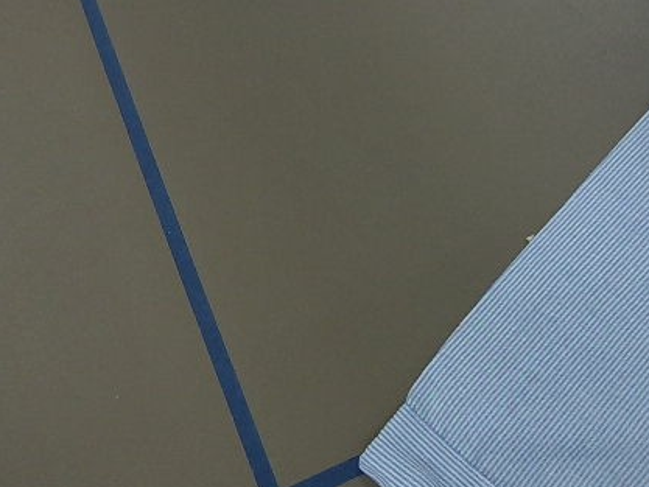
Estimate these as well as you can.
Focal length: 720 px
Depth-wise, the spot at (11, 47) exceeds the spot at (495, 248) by 0.07m.
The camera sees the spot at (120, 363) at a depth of 0.42m.
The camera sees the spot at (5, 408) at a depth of 0.42m.
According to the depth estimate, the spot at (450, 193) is 0.42m from the camera.
